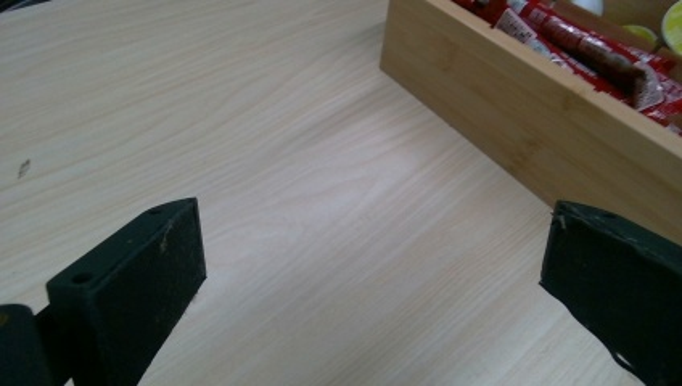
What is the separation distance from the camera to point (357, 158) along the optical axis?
0.814ft

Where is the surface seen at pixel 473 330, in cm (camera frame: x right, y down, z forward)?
(7.1, 7.3, 18.5)

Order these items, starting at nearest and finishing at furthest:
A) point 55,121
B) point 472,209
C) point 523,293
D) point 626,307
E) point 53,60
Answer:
point 626,307 → point 523,293 → point 472,209 → point 55,121 → point 53,60

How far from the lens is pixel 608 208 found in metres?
0.198

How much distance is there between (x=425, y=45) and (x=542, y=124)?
0.098 m

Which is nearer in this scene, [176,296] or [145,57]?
[176,296]

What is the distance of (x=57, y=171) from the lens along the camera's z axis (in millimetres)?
235

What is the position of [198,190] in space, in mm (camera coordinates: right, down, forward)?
(-94, -2, 230)

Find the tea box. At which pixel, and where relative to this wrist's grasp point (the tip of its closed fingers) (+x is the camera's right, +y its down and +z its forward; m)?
(515,121), offset (0.100, -0.053, 0.106)

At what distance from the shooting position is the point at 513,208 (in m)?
0.228

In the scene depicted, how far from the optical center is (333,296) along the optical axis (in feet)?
0.633

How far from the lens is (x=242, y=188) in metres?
0.231

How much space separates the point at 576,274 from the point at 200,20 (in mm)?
375

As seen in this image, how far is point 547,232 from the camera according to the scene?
0.219 meters

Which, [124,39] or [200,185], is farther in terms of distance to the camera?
[124,39]

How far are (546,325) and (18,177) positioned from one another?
1.112ft

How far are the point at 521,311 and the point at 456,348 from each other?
45mm

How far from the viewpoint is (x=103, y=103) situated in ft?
0.893
